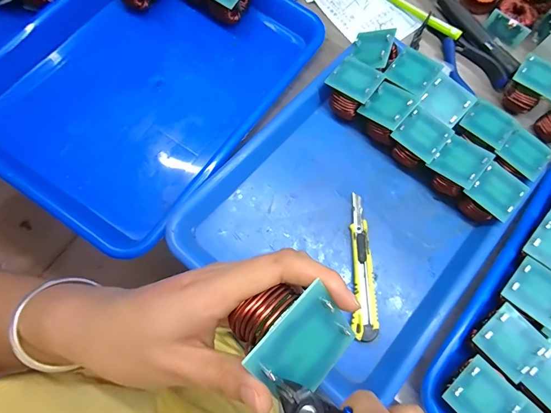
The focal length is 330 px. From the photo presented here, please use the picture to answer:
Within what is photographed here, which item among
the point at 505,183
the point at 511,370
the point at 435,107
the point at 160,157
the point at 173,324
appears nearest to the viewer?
the point at 173,324

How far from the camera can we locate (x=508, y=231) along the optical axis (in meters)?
0.30

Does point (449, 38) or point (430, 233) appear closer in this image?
point (430, 233)

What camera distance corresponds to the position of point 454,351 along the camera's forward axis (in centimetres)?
27.1

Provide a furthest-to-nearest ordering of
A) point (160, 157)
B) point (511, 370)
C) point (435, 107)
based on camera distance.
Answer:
point (160, 157) → point (435, 107) → point (511, 370)

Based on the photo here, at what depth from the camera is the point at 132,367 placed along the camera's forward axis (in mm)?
157

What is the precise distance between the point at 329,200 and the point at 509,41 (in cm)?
31.9

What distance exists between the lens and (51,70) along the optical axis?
1.305 ft

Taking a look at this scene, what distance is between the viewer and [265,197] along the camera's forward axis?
1.114 ft

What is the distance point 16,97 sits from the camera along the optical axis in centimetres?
38.5

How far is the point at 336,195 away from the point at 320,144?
0.198 ft

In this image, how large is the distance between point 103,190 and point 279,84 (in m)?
0.21

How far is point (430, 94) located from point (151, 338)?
0.33m

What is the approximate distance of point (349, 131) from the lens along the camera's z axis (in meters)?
0.36

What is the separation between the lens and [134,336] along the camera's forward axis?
156mm

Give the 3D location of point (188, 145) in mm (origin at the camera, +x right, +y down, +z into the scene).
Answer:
(-91, -65, 364)

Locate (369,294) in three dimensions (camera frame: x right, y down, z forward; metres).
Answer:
(0.090, 0.083, 0.303)

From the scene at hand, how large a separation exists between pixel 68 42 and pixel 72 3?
41mm

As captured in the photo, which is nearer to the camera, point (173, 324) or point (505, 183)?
point (173, 324)

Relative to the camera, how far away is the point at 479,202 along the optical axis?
291 mm

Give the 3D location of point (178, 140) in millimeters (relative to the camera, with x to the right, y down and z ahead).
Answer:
(-102, -71, 367)

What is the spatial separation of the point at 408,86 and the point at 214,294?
11.47 inches
